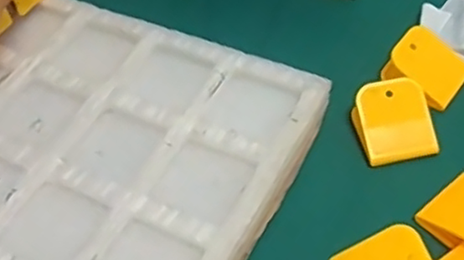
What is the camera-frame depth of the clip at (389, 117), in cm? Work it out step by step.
Edges: (383, 80), (401, 162)
Physical span across the view ≈ 5.7 cm
Apparent span = √((401 − 383)² + (162 − 80)²) = 84 px
Focal length ≈ 650 px
Distance = focal length × physical span ÷ apparent span = 650 × 5.7 ÷ 84 = 44.1 cm
